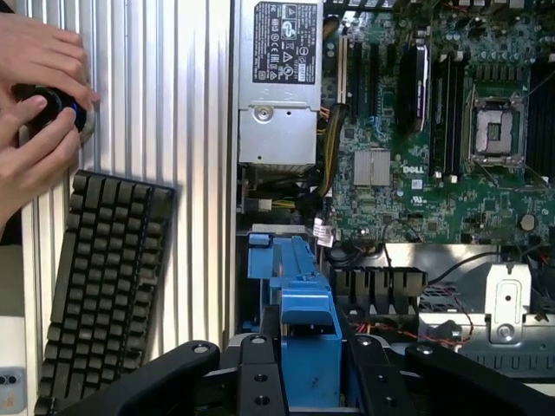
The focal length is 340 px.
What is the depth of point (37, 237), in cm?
45.2
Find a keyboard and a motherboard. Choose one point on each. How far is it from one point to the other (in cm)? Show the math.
Keyboard: at (114, 250), depth ≈ 41.9 cm
Motherboard: at (447, 133), depth ≈ 41.4 cm
Gap in the image plane ≈ 43.3 cm
Depth gap = 41.9 - 41.4 = 0.5 cm
Distance = √(gap in the image plane² + depth gap²) = √(43.3² + 0.5²) = 43.3 cm
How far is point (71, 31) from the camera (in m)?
0.419
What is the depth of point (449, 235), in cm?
43.5
